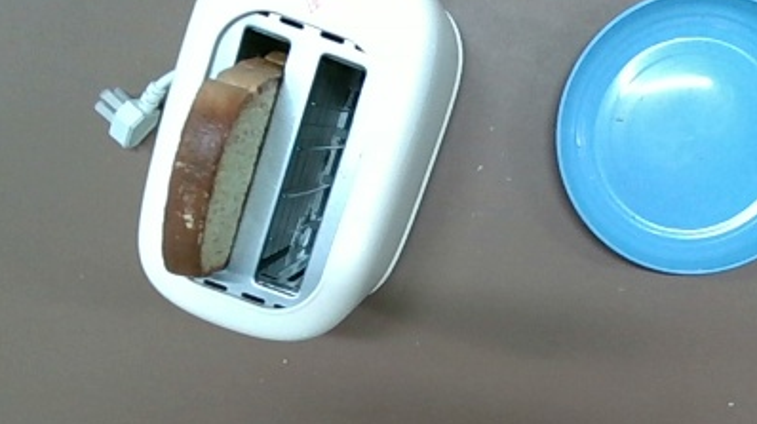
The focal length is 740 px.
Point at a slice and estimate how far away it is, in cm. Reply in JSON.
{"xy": [236, 101], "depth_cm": 33.4}
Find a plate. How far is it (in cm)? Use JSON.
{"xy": [697, 139], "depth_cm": 53.3}
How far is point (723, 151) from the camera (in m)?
0.534
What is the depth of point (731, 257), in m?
0.540
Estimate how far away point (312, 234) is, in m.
0.469
